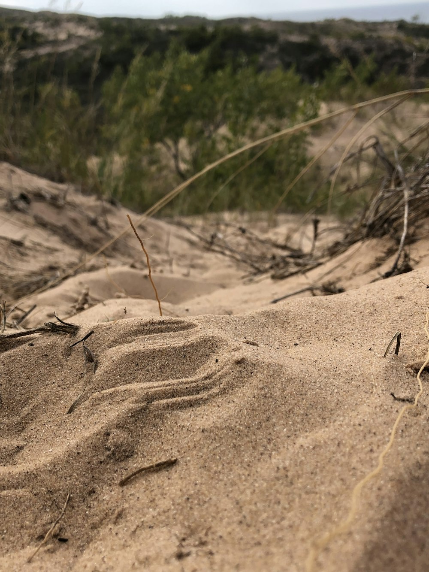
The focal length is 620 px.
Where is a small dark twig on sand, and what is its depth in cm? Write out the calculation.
Location: (50, 530)
Edge pixels: (30, 561), (70, 494)
Size in pixels = √((70 - 30)² + (561 - 494)²) = 78 px
Actual size ≈ 3.5 cm
Depth = focal length · actual size / size in pixels = 620 · 3.5 / 78 = 27.8 cm
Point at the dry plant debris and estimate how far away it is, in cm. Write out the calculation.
Location: (148, 264)
Edge pixels: (128, 214), (162, 314)
Size in pixels = √((162 - 128)² + (314 - 214)²) = 106 px
Actual size ≈ 5.6 cm
Depth = focal length · actual size / size in pixels = 620 · 5.6 / 106 = 32.8 cm
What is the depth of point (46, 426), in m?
0.311
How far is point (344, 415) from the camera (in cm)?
28.5
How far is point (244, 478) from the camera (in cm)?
26.8
